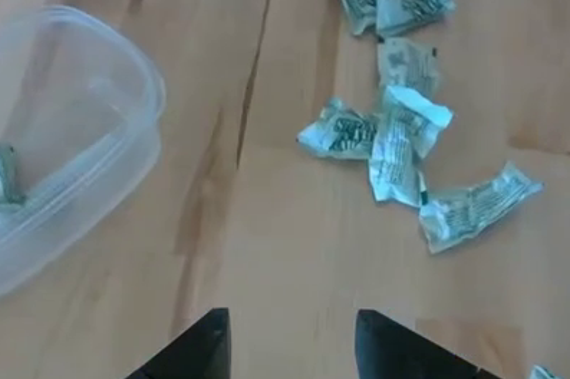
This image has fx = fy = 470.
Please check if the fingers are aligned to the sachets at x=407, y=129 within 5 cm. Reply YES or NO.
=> NO
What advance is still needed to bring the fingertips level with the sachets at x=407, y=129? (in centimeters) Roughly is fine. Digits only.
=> 13
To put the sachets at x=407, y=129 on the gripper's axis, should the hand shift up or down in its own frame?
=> up
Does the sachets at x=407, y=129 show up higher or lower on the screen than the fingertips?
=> higher
